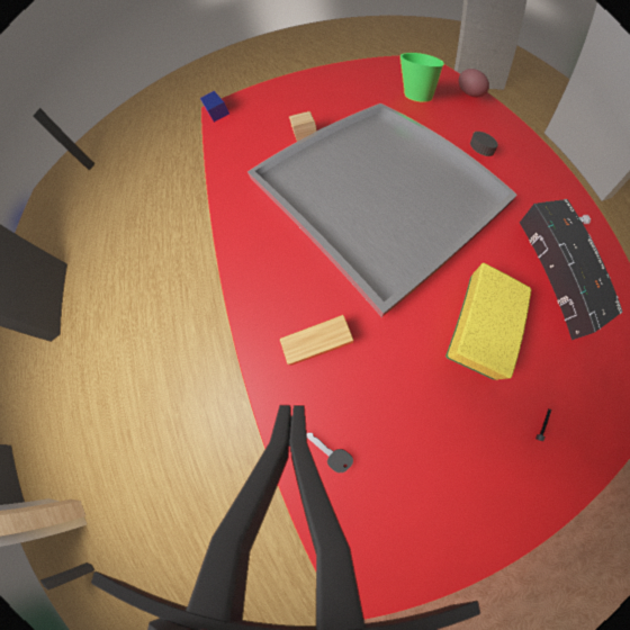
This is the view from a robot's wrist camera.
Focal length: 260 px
<question>how far is it the bolt at (543,426) to the block at (316,340)</question>
<answer>About 26.3 cm</answer>
<question>Estimate how far from the lens the key at (334,456) is.</question>
<answer>About 21.8 cm</answer>
<question>How much farther into the scene does point (129,521) lie than the tray at (383,199)?</question>
<answer>About 47.1 cm</answer>
<question>Need depth of the box at (572,267) from the camera.</question>
<answer>About 18.5 cm</answer>
<question>Guess how far the sponge at (491,324) is from the lens.</question>
<answer>About 19.8 cm</answer>
<question>Say which is more distant from the camera: the cap at (484,143) or the bolt at (543,426).</question>
<answer>The cap</answer>
